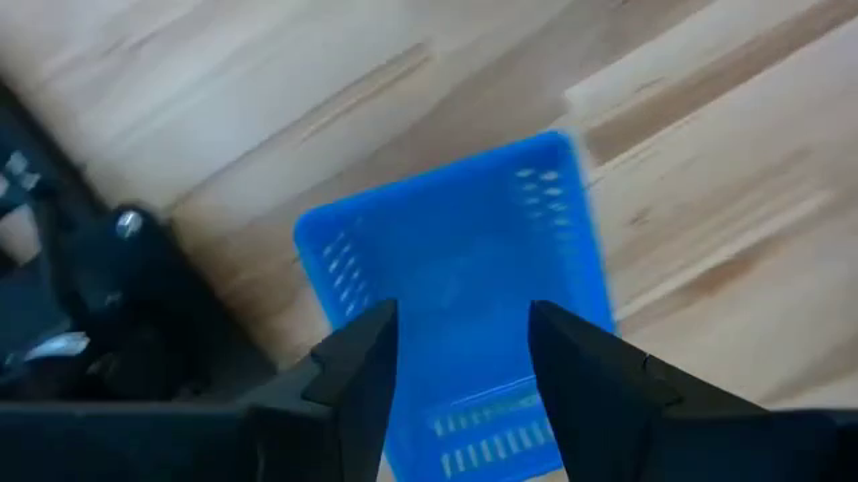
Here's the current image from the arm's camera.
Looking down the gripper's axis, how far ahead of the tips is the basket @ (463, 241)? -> 12.2 centimetres
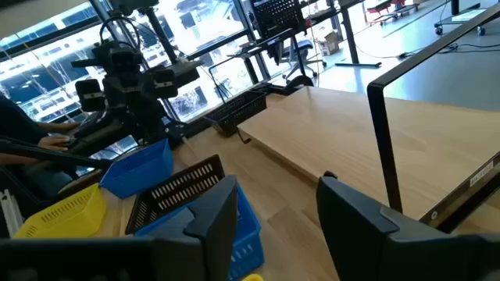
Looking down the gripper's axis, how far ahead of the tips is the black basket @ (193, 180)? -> 28.9 centimetres
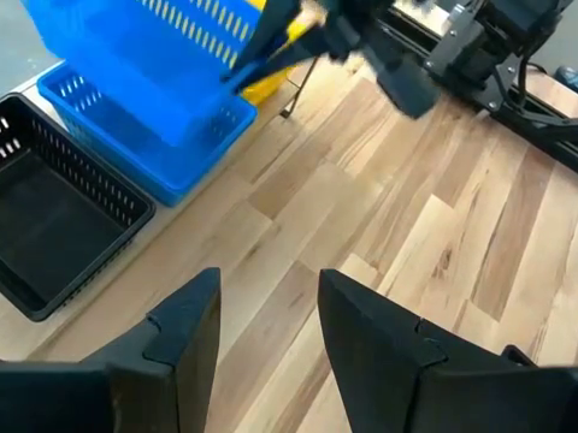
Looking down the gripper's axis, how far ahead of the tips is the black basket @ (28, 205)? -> 24.2 centimetres
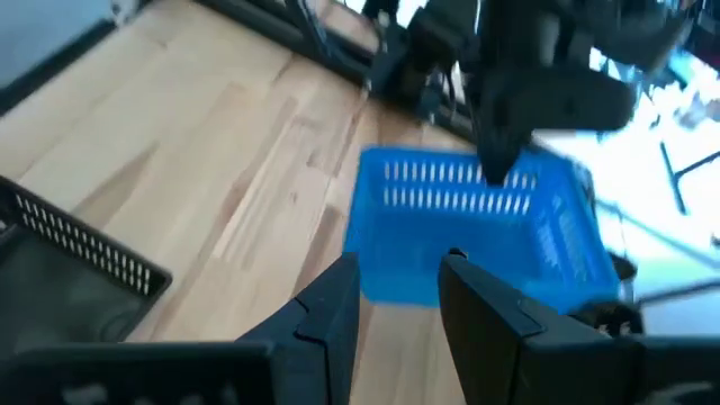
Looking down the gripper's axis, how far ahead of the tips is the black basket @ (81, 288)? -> 15.8 centimetres
